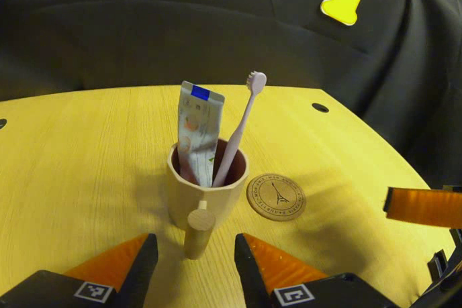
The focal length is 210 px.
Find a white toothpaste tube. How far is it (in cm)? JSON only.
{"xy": [199, 105], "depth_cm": 16.7}
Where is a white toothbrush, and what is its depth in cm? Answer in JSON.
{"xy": [256, 79], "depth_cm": 17.5}
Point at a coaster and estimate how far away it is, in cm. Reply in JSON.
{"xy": [274, 193], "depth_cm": 28.9}
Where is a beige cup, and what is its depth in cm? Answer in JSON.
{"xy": [185, 193], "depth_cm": 17.7}
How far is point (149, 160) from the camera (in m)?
0.32
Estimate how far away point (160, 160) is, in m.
0.32
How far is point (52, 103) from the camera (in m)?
0.41
